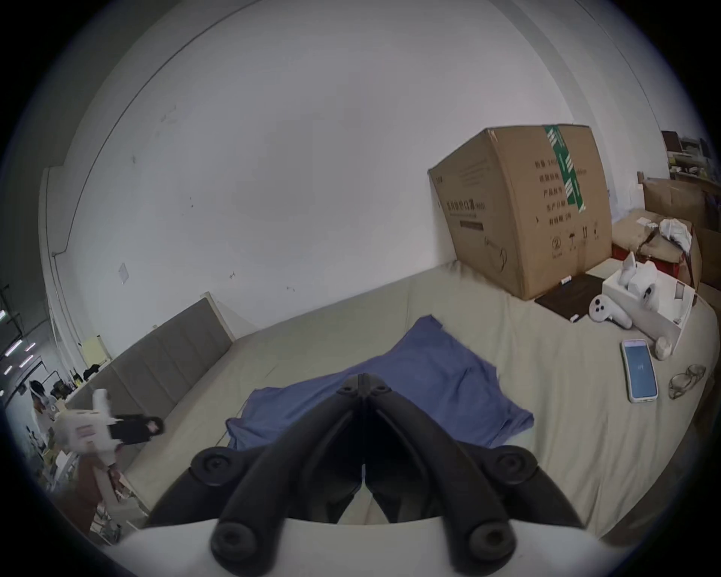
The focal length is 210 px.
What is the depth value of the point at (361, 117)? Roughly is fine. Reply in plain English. Along the camera's viewing axis, the point at (361, 117) is 87 cm out.
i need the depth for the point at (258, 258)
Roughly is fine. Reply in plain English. From where the picture was taken, the point at (258, 258) is about 114 cm away.
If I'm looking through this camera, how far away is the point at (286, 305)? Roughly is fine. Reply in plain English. Along the camera's viewing axis, the point at (286, 305) is 123 cm out.
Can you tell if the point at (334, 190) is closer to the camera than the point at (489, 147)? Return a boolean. False
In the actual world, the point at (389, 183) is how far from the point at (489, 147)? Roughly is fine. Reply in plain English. Measured point to point, the point at (389, 183) and the point at (489, 147) are 63 cm apart.
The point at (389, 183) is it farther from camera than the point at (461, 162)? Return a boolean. True
